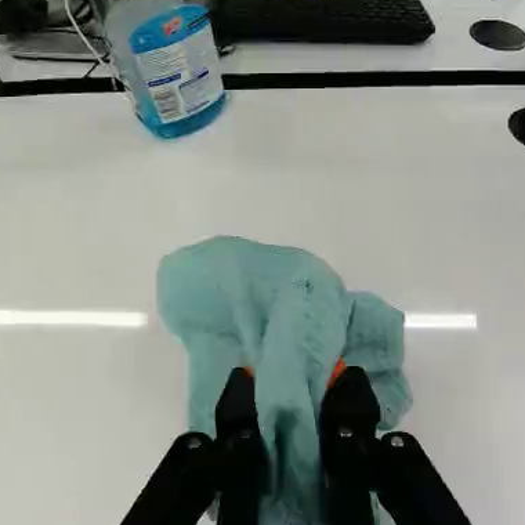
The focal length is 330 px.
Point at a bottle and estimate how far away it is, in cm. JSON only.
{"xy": [156, 22], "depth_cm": 30.6}
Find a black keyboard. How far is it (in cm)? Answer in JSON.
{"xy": [242, 15], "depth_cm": 46.9}
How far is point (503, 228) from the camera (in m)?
0.34
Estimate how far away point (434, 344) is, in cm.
28.1
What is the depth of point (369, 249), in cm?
32.7
